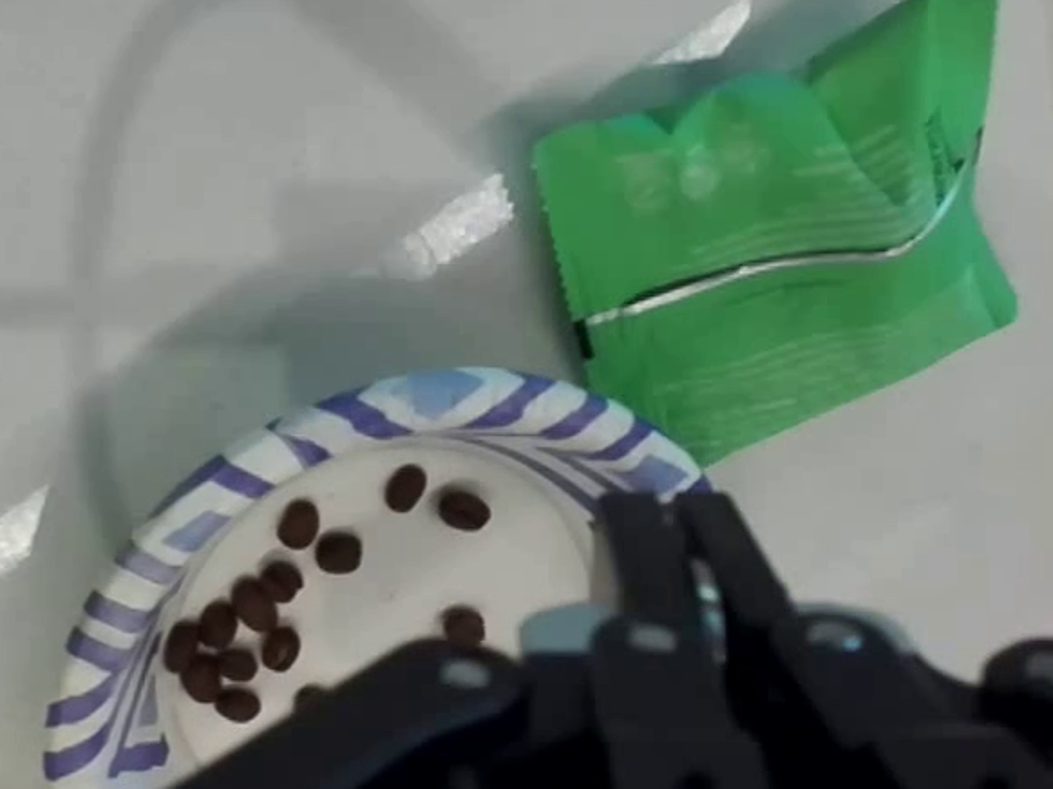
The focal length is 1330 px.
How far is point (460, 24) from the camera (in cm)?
25.2
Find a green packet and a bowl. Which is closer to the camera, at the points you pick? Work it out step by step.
Green packet: pixel (787, 219), depth ≈ 26.2 cm
Bowl: pixel (138, 578), depth ≈ 23.6 cm
Depths: 23.6 < 26.2
Answer: bowl
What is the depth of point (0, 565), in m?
0.266
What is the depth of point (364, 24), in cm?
24.7
